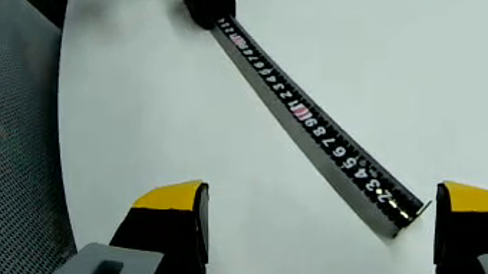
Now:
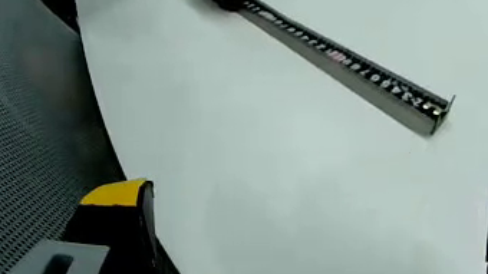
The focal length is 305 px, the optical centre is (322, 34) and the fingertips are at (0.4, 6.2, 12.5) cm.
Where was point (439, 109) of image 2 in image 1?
[410, 212]
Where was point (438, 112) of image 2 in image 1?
[407, 215]
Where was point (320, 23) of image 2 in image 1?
[301, 50]
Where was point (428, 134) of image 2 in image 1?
[389, 236]
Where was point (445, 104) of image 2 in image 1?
[419, 205]
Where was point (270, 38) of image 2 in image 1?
[234, 70]
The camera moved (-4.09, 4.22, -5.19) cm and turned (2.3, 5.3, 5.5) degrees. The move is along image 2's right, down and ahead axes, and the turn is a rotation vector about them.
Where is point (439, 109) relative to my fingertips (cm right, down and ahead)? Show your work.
Match in image 1: (410, 212)
Lens distortion: too large to triangulate
Depth ≈ 19.7 cm
Right of the camera ≈ 8.2 cm
Down from the camera ≈ 5.3 cm
Offset = (right, down, depth) − fingertips = (8.2, 5.3, 19.7) − (0.4, 6.2, 12.5) = (7.8, -0.9, 7.2) cm
Would the fingertips close on that exact spot? no
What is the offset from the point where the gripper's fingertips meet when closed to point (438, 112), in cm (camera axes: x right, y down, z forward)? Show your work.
Match in image 1: (407, 215)
Lens distortion: too large to triangulate
Depth ≈ 19.5 cm
Right of the camera ≈ 8.0 cm
Down from the camera ≈ 5.4 cm
Offset = (right, down, depth) − fingertips = (8.0, 5.4, 19.5) − (0.4, 6.2, 12.5) = (7.6, -0.8, 7.0) cm
Would the fingertips close on that exact spot? no
